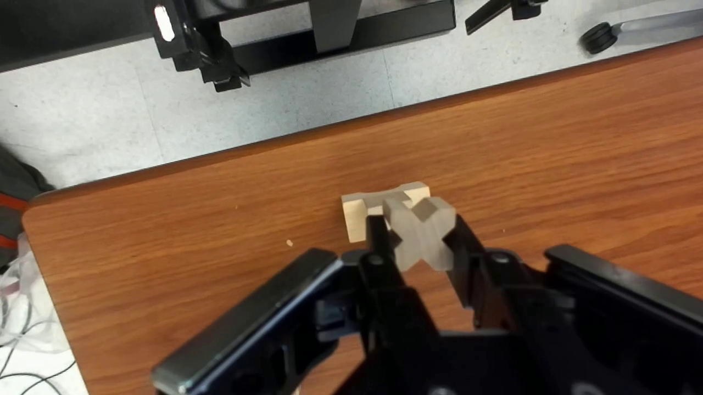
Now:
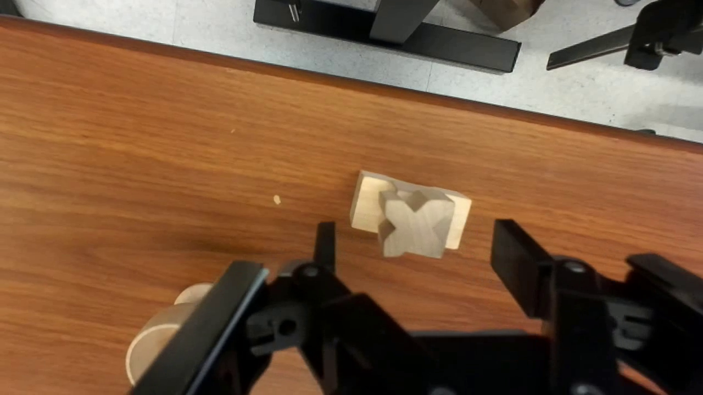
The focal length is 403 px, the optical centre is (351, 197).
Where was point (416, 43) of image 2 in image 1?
[361, 39]
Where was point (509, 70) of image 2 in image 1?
[453, 26]
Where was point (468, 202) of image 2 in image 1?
[426, 188]
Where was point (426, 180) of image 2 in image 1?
[393, 182]
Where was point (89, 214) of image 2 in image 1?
[160, 310]
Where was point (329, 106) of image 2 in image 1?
[297, 159]
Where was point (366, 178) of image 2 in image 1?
[345, 202]
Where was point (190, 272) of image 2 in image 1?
hidden
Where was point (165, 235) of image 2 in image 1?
[220, 302]
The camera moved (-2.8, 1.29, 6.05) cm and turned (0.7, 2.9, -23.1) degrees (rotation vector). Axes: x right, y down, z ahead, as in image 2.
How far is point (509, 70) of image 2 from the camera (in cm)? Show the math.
In image 1: (453, 26)
Lens distortion: small
Without the rotation = (453, 26) rotated by (-0.7, -2.9, 23.1) degrees = (488, 83)
Disparity in x = 488 − 509 = -21 px
Pixels from centre = 488 − 351 = 137 px
Depth = (focal length × move right − pixels from centre × move ahead) / disparity = (403 × (-2.8) − 137 × 6.05) / (-21) = (-1128.4 − 828.85) / (-21) = -1957.25 / (-21) = 93.2 cm
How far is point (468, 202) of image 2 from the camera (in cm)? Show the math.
In image 1: (426, 188)
Lens distortion: small
Without the rotation = (426, 188) rotated by (-0.7, -2.9, 23.1) degrees = (402, 219)
Disparity in x = 402 − 468 = -66 px
Pixels from centre = 402 − 351 = 51 px
Depth = (focal length × move right − pixels from centre × move ahead) / disparity = (403 × (-2.8) − 51 × 6.05) / (-66) = (-1128.4 − 308.55) / (-66) = -1436.95 / (-66) = 21.8 cm
